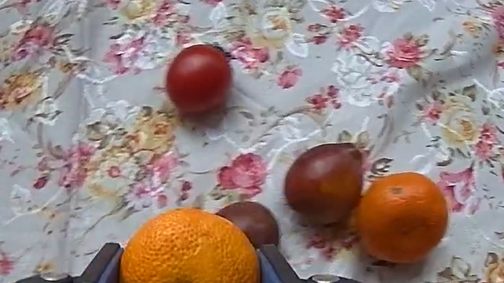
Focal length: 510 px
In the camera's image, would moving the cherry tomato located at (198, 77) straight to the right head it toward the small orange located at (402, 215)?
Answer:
Yes.
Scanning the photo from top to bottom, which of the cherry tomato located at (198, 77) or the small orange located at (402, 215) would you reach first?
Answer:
The cherry tomato.
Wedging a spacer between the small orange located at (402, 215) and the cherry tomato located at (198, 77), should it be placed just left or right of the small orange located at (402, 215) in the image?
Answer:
Left.
